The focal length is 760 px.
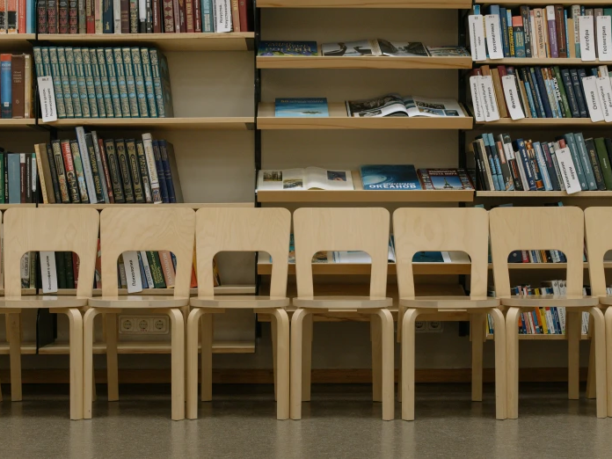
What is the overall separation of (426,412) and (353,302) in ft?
1.83

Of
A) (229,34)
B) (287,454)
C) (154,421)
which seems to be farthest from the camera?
(229,34)

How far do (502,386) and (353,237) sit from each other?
0.78 meters

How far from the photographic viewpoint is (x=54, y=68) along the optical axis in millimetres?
3350

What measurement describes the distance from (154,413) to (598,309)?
170 cm

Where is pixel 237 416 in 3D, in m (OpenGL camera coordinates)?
(-0.25, -0.70, -2.85)

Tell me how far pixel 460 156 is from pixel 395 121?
439 mm

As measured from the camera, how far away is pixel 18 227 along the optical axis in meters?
3.04

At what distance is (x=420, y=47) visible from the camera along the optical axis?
347 centimetres

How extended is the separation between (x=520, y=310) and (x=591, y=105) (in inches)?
40.2

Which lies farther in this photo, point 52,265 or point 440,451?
point 52,265

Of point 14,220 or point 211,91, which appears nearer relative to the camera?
point 14,220

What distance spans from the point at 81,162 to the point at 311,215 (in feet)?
3.63

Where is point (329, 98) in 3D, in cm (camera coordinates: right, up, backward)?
(11, 63, -365)

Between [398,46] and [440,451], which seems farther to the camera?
[398,46]

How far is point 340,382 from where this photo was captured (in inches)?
142

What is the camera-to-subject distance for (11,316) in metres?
3.23

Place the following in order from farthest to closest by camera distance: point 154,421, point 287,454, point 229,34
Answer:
point 229,34, point 154,421, point 287,454

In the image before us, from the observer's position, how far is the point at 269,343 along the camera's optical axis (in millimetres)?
3643

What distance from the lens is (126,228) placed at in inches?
120

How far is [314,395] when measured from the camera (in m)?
3.30

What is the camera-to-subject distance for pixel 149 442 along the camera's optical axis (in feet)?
7.96

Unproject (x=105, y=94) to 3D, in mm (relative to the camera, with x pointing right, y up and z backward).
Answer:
(-889, 597, -3367)
